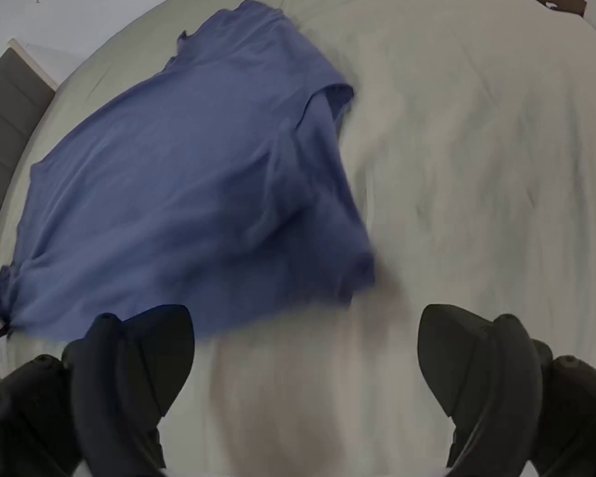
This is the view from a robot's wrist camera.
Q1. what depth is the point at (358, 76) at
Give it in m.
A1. 0.201 metres

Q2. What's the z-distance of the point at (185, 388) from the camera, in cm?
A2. 16.1 centimetres

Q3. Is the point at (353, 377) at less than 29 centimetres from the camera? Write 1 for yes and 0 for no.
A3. 1

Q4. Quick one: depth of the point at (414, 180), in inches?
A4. 6.4 inches

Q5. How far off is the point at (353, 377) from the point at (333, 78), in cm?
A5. 22.8 centimetres

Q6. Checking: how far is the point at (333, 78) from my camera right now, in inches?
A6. 7.7 inches

